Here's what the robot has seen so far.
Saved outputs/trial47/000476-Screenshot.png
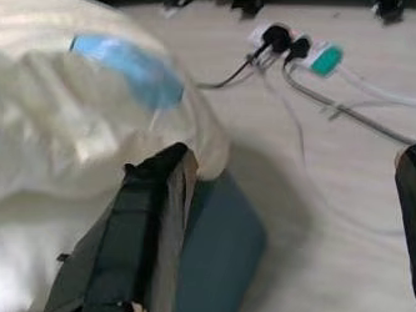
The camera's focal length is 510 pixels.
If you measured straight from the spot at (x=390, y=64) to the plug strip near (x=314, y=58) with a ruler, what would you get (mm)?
123 mm
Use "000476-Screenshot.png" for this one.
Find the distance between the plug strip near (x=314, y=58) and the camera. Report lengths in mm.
824 mm
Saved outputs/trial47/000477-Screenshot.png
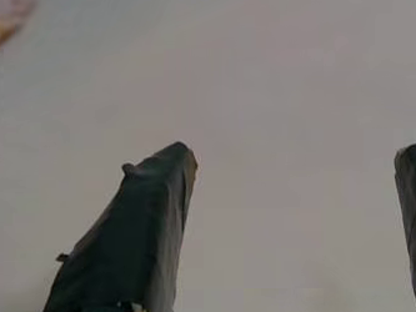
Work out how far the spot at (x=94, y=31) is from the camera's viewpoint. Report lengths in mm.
790 mm
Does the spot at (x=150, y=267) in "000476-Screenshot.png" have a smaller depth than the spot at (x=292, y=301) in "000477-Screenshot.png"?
Yes
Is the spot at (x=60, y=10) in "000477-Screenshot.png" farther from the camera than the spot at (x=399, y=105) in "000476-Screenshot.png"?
Yes
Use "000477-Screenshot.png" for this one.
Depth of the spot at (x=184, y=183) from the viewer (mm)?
101 mm
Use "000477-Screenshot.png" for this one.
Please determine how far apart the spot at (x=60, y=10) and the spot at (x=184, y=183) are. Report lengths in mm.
844 mm
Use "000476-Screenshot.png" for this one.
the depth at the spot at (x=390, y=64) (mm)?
778 mm
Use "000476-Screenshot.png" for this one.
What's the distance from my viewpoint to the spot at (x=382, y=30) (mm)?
820 mm
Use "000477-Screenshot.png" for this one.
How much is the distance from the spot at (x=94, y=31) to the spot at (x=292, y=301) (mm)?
563 mm
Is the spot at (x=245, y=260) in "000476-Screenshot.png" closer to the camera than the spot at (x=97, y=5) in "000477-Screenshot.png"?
Yes
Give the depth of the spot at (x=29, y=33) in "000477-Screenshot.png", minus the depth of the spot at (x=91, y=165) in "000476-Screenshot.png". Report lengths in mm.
561 mm
